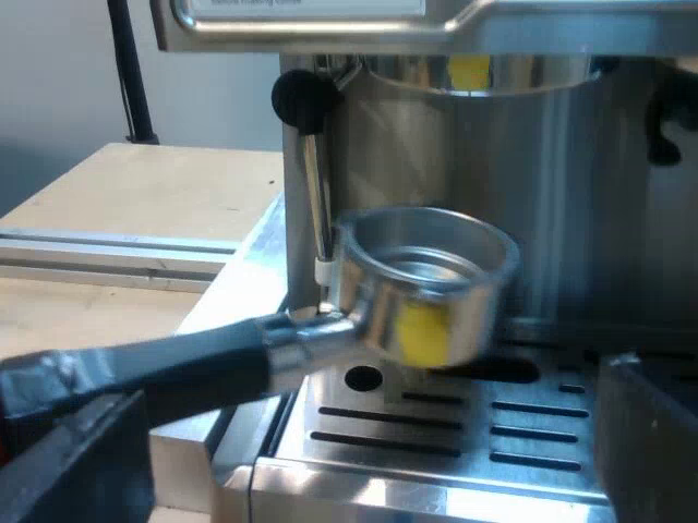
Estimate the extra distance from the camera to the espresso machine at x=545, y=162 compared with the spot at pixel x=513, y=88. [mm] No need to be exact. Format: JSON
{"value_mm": 105}
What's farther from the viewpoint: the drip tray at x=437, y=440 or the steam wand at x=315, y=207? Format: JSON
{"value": "steam wand"}
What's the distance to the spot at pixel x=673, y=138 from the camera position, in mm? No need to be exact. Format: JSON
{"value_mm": 299}
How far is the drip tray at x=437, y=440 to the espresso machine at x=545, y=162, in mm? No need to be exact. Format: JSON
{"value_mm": 139}
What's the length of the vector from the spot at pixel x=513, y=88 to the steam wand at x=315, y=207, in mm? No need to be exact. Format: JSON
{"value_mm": 150}
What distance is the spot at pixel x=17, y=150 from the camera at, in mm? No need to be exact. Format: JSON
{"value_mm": 1277}
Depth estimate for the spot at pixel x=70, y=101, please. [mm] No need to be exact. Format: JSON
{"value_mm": 1206}
